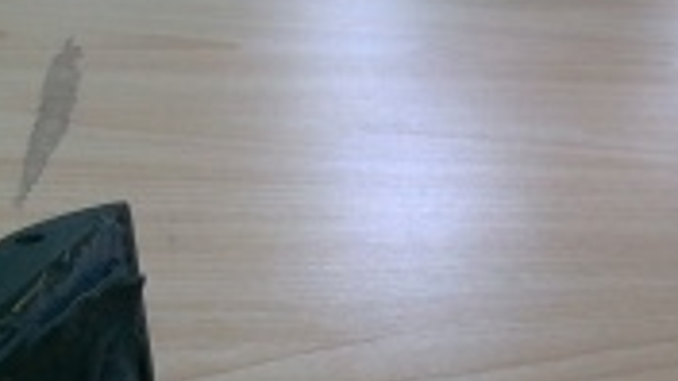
Give the depth of pixel (144,86) relative to the camera.
(1) 27.1 cm
(2) 56.8 cm
(3) 82.3 cm
(4) 39.2 cm
Answer: (1)
Depth estimate for pixel (40,140), please.
(1) 45.5 cm
(2) 24.1 cm
Answer: (2)
Find how much deeper pixel (506,32) is than pixel (321,286) in this image.
(1) 20.8 cm
(2) 14.2 cm
(3) 9.7 cm
Answer: (2)
Tell me the distance from the viewpoint to pixel (364,313).
(1) 19.4 cm
(2) 10.9 cm
Answer: (1)
I'd like the distance from the camera to pixel (444,13).
(1) 35.0 cm
(2) 125.2 cm
(3) 236.7 cm
(4) 66.2 cm
Answer: (1)
Along the viewing direction, how far away is pixel (545,17)?
(1) 65.8 cm
(2) 19.9 cm
(3) 119.7 cm
(4) 36.2 cm
Answer: (4)
